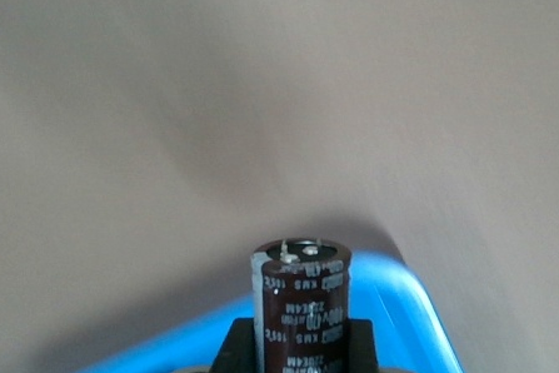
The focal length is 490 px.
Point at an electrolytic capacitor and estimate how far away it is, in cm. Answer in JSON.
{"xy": [300, 275], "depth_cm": 13.2}
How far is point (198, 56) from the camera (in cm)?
23.6
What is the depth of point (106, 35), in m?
0.232
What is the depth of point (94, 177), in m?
0.246
